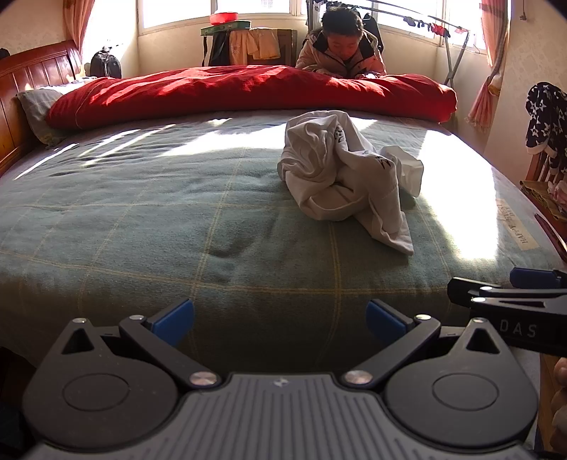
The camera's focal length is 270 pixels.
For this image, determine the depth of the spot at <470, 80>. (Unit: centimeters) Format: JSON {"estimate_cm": 153.3}
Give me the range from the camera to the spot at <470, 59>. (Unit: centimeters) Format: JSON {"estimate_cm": 143.9}
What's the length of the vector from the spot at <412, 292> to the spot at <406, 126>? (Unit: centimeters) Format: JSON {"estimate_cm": 70.9}
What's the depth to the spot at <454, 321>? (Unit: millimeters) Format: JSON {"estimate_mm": 271}
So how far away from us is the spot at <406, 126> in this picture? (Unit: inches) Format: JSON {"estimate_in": 29.9}
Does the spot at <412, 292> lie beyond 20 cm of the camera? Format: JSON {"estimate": true}
